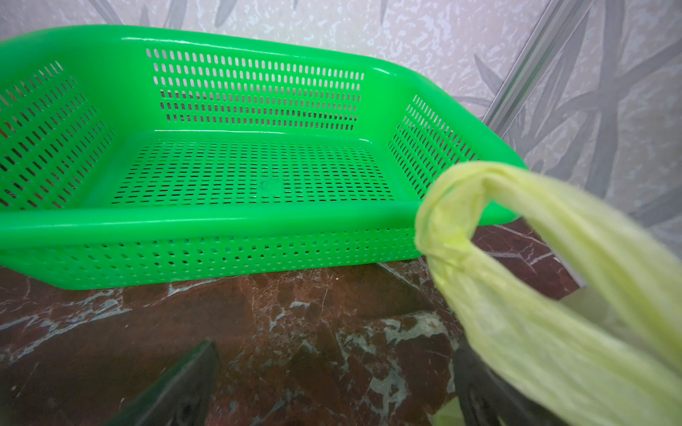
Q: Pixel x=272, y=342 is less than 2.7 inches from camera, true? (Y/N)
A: N.
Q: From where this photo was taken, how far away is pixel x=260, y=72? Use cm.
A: 28 centimeters.
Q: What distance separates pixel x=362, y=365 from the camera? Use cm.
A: 16 centimeters.
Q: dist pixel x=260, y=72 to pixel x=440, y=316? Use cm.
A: 31 centimeters.
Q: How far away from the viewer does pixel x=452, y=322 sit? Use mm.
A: 193 millimeters.
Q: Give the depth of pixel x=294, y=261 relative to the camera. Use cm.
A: 17 centimeters.
